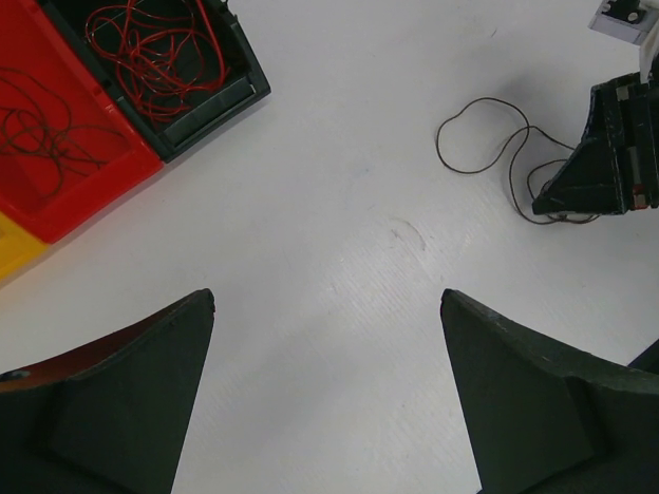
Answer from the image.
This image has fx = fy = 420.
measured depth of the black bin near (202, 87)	36.8 cm
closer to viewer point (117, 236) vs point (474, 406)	point (474, 406)
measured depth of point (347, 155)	40.7 cm
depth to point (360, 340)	38.1 cm
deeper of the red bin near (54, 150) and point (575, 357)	the red bin near (54, 150)
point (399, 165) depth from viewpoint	40.9 cm
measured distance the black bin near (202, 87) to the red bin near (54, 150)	15.7 cm
